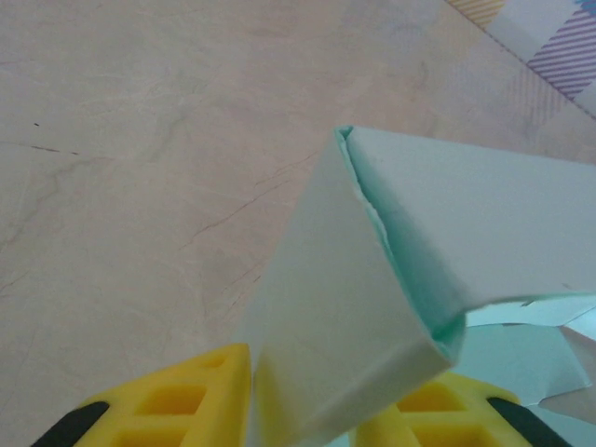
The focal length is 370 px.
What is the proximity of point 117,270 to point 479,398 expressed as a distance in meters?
0.123

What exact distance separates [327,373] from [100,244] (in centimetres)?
11.1

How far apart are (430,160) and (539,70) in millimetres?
650

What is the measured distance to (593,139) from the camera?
0.430 m

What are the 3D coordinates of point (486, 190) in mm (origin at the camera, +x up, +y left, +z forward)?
(6, -35, 66)

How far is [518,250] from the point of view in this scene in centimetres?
5.5

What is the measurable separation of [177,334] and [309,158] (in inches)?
4.97

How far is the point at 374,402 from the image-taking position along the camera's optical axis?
0.057 meters

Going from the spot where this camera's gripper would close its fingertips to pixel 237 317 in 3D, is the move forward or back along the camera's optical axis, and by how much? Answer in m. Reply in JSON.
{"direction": "forward", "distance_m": 0.050}

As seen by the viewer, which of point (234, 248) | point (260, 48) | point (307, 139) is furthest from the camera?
point (260, 48)

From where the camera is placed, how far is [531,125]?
0.381 m

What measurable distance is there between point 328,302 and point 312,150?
16.4 centimetres

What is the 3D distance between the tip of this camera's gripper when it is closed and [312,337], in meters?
0.026

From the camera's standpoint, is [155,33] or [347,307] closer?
[347,307]

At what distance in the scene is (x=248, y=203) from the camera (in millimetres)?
179

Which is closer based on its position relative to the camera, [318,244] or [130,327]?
[318,244]

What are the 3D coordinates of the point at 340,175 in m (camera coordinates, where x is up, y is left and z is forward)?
(0.009, -0.009, 0.069)

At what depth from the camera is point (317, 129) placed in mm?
235

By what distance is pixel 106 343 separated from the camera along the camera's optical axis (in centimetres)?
12.1

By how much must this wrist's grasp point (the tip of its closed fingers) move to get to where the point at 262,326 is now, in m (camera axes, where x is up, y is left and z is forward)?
(0.009, 0.009, 0.002)

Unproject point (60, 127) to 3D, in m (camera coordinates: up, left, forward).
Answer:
(0.044, 0.106, 0.164)

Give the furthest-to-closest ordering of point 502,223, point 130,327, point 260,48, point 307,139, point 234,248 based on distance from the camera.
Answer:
point 260,48 > point 307,139 > point 234,248 > point 130,327 > point 502,223

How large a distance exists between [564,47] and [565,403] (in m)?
0.567

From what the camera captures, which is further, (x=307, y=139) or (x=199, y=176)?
(x=307, y=139)

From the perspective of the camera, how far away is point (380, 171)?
0.062 metres

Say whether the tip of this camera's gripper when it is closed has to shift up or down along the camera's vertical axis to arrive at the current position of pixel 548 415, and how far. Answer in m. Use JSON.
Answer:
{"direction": "down", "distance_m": 0.053}

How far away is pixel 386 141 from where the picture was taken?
71mm
